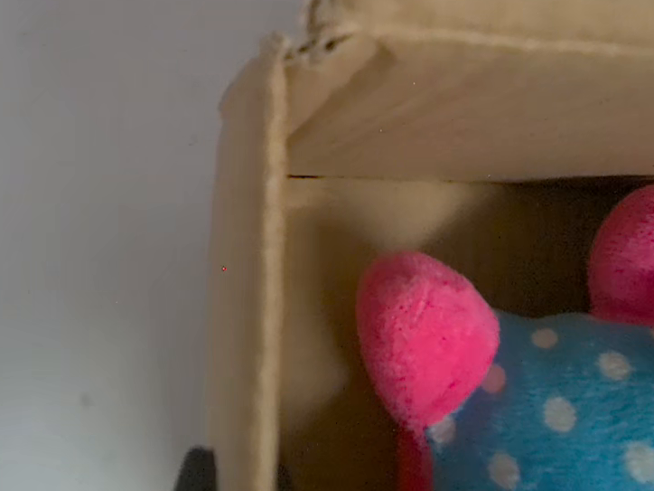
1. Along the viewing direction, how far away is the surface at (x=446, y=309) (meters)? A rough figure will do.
approx. 0.18 meters
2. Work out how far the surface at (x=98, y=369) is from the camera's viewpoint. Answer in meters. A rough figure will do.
approx. 0.24 meters
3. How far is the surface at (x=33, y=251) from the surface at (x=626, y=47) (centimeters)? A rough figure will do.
approx. 23 centimeters
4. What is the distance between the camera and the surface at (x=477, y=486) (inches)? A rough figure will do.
approx. 7 inches
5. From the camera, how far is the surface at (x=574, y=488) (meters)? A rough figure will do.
approx. 0.16 meters
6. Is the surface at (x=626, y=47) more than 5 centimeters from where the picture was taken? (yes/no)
yes
